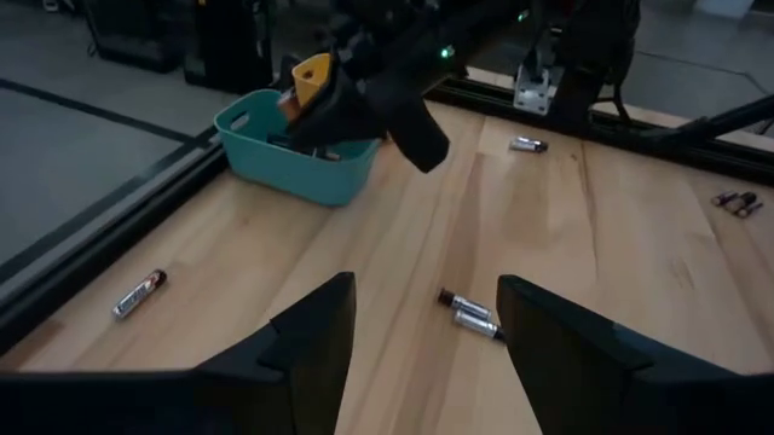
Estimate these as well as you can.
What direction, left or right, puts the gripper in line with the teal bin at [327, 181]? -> Confirmed: left.
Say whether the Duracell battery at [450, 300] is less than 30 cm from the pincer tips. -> Yes.
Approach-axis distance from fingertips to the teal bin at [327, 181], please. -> Roughly 26 cm ahead of the tips.
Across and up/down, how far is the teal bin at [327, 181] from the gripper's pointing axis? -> The gripper should go 7 cm to the left and 3 cm down.
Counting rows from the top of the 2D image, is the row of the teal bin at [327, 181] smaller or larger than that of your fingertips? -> The row number is smaller for the teal bin at [327, 181].
